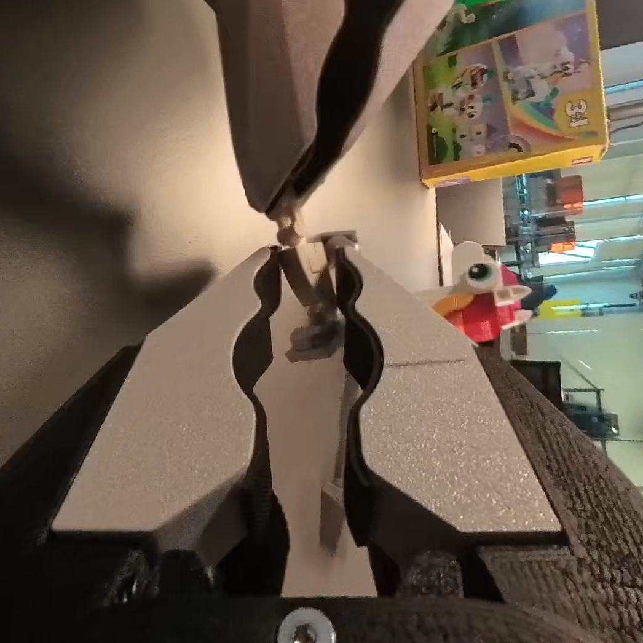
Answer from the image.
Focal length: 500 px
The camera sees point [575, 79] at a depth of 379 millimetres.
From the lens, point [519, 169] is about 420 millimetres away.
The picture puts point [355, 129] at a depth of 117 millimetres.
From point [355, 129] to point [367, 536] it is 88 millimetres.
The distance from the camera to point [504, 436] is 79 millimetres.
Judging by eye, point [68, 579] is 60 millimetres from the camera.
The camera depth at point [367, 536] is 79 millimetres.
